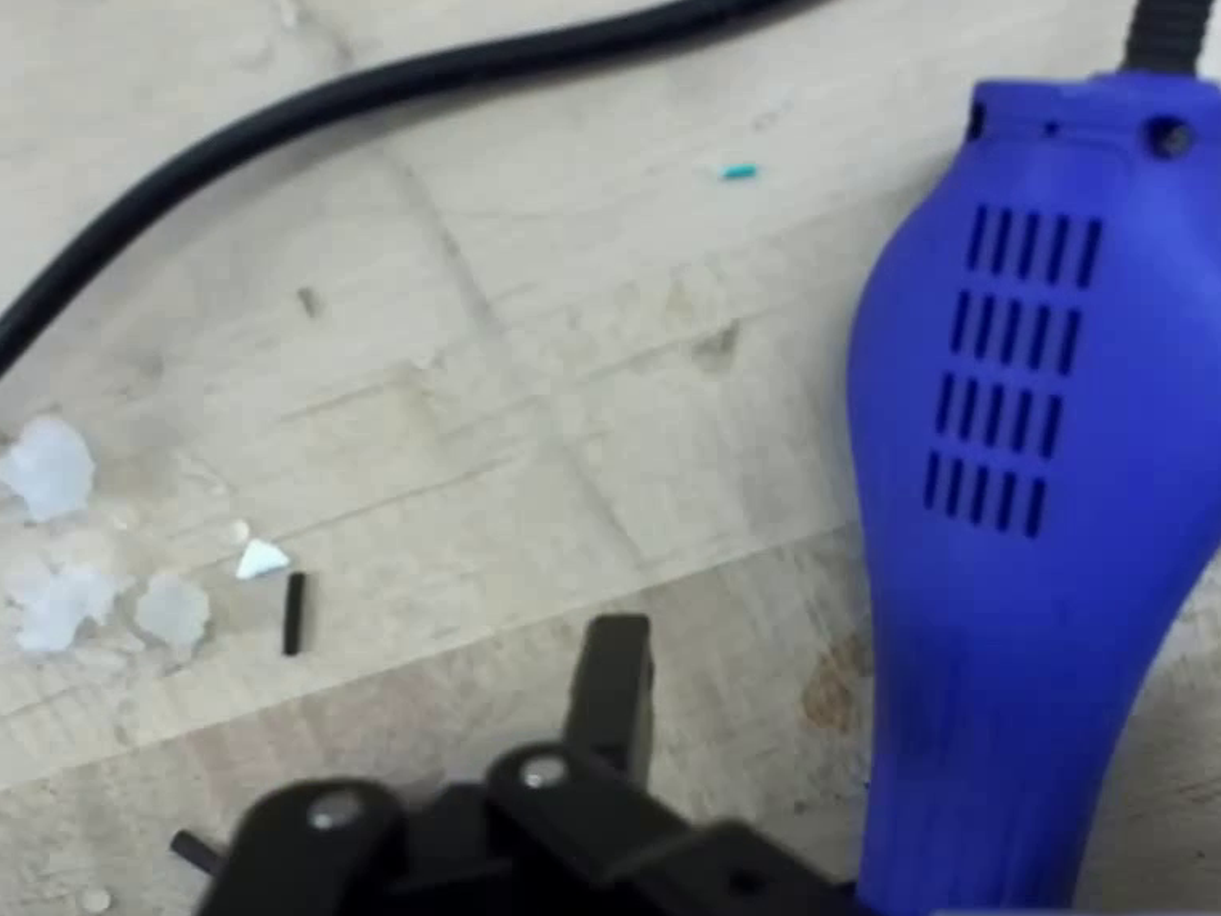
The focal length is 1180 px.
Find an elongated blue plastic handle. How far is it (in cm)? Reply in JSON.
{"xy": [1067, 345], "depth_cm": 13.7}
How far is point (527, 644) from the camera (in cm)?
19.3
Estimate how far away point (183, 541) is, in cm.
18.9
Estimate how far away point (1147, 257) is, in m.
0.131
